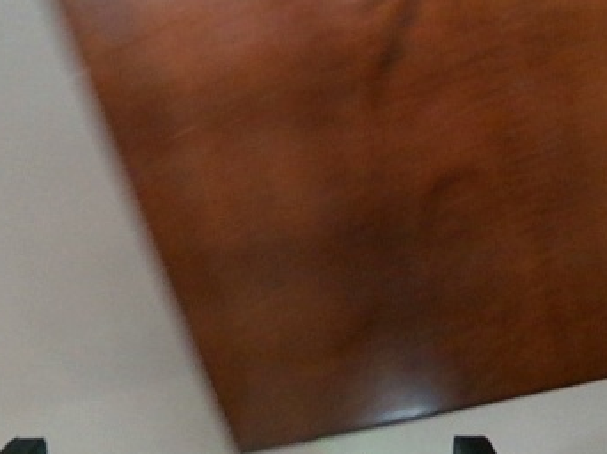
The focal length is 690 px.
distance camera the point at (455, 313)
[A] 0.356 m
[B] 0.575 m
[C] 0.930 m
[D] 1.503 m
A

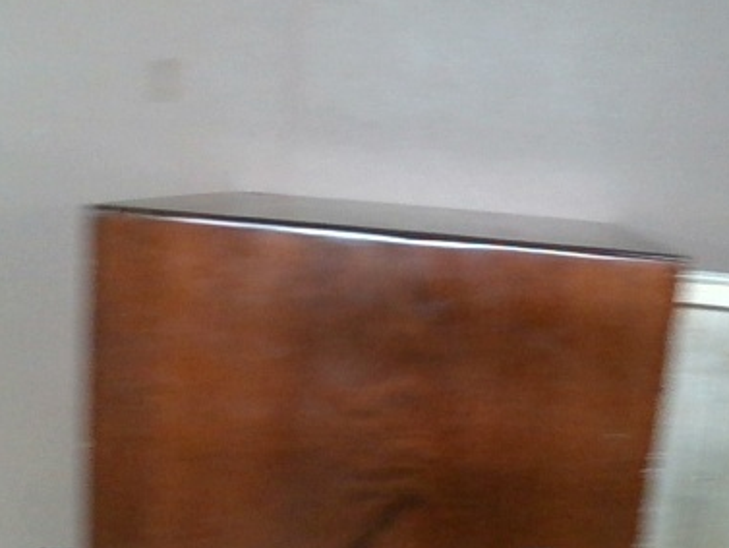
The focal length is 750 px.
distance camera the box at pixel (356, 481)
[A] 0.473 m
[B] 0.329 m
B

